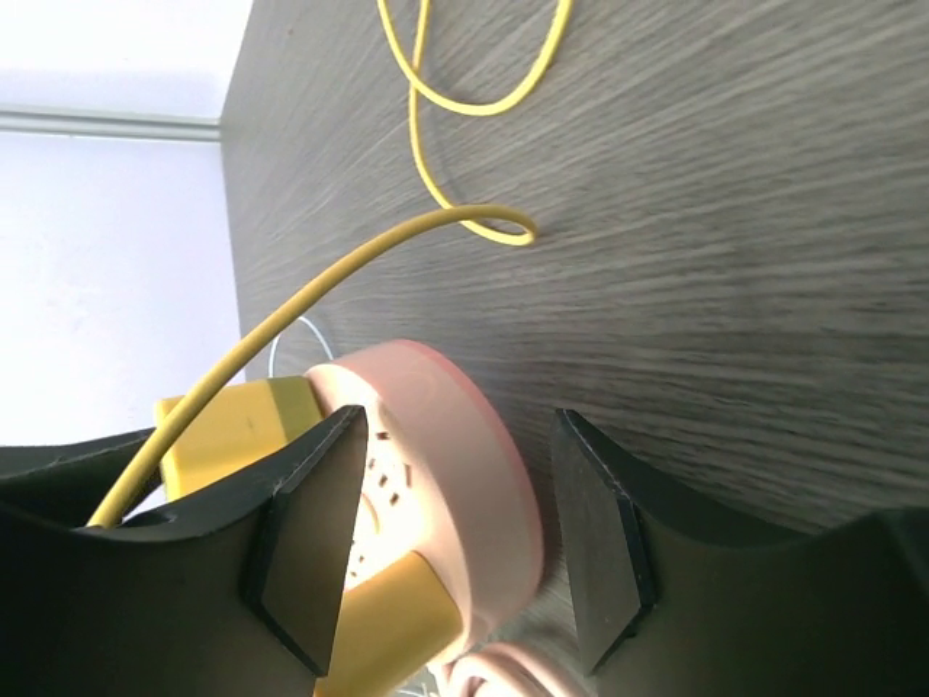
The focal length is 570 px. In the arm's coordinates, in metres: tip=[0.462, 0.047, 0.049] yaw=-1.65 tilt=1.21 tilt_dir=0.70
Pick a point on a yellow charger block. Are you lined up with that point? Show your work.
Yellow charger block: pixel (256, 417)
Where the gripper would land if lowered straight down: (455, 416)
Gap right in the image ~ -0.037 m
Gap up in the image ~ -0.004 m
Image right, in the arm's axes = (cos(yaw), sin(yaw)) = (cos(-1.65), sin(-1.65)) = (-0.079, -0.997)
Image up, in the arm's axes = (-sin(yaw), cos(yaw)) = (0.997, -0.079)
Move = gap right * image right + gap up * image up = -0.037 * (-0.079, -0.997) + (-0.004) * (0.997, -0.079) = (-0.001, 0.037) m
New position = tip + move = (0.462, 0.047) + (-0.001, 0.037) = (0.461, 0.084) m
Distance to move = sqrt((-0.001)**2 + 0.037**2) = 0.037 m
Lined up (within 0.02 m)? 0.037 >= 0.02, so no
